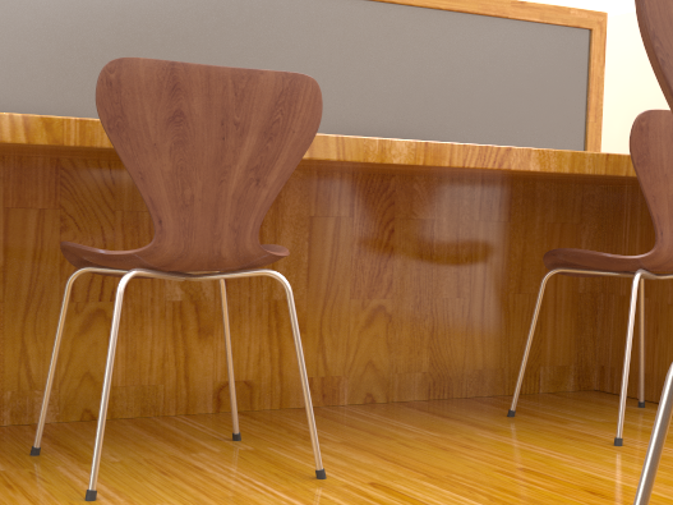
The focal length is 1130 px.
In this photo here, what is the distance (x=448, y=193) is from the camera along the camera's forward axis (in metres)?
2.84

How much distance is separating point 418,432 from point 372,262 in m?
0.51

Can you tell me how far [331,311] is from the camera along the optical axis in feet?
8.84

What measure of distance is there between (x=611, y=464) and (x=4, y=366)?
123cm

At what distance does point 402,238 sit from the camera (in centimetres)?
278

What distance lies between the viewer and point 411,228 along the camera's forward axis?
2.80 m

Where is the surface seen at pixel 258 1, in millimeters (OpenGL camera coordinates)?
(-178, 570, -2626)

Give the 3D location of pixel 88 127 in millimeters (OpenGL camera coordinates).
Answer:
(-423, 213, -1941)

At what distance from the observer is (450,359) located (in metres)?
2.87

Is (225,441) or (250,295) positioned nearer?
(225,441)

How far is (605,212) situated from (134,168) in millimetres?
1660

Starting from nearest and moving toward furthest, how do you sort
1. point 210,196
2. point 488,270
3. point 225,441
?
point 210,196 < point 225,441 < point 488,270

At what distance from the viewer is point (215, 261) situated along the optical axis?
188cm

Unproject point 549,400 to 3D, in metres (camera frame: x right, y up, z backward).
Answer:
(0.55, -0.38, -2.89)

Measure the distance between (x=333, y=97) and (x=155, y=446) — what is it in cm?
99

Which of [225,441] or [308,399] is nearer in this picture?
[308,399]

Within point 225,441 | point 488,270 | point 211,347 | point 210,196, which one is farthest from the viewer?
point 488,270

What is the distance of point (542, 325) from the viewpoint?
9.86 ft

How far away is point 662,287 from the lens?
289 centimetres

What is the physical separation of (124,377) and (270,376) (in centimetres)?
35

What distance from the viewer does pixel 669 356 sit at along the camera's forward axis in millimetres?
2858

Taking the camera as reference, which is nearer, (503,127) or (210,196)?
(210,196)

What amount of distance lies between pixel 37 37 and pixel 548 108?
1.36 m
